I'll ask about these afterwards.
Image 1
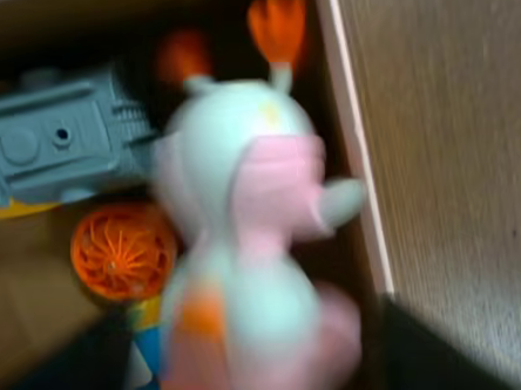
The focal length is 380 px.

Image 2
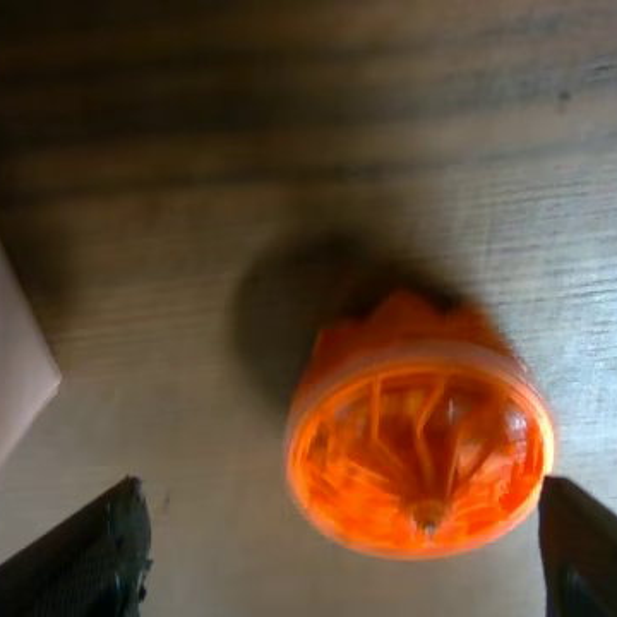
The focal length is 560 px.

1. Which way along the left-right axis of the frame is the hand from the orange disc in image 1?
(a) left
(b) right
(b) right
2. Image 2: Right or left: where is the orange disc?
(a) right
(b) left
(a) right
